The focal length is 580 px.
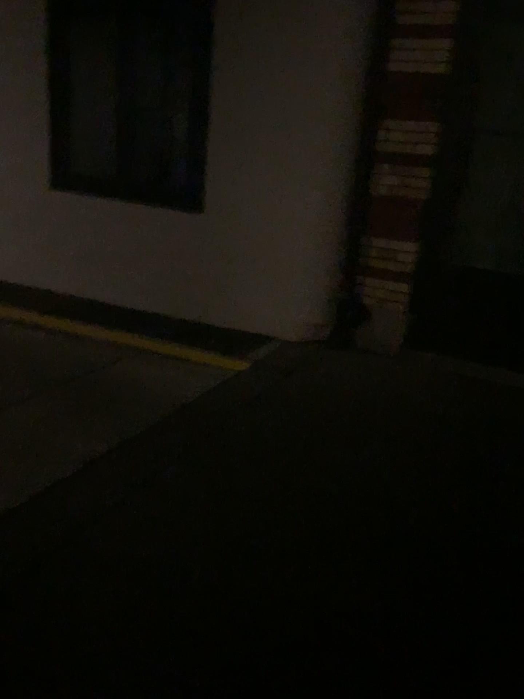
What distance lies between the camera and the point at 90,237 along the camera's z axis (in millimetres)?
4926

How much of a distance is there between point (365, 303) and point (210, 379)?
1.36 m

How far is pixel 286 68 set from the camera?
391 centimetres

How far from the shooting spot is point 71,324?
4461 mm

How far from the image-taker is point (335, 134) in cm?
388

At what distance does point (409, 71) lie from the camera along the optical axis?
372cm

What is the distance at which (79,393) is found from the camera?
3.27 m

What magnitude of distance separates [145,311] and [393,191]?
2205 mm

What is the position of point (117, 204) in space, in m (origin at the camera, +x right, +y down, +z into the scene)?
(-1.17, -1.12, 4.78)

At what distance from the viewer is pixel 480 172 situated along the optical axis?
3.94m

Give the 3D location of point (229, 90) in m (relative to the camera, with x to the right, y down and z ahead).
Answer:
(-0.22, -1.78, 4.14)

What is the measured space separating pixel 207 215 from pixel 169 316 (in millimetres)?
890

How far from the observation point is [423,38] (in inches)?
144

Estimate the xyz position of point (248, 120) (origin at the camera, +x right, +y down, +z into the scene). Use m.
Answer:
(-0.09, -1.57, 4.13)

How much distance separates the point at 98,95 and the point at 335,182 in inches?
82.5

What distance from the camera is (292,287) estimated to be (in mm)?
4309
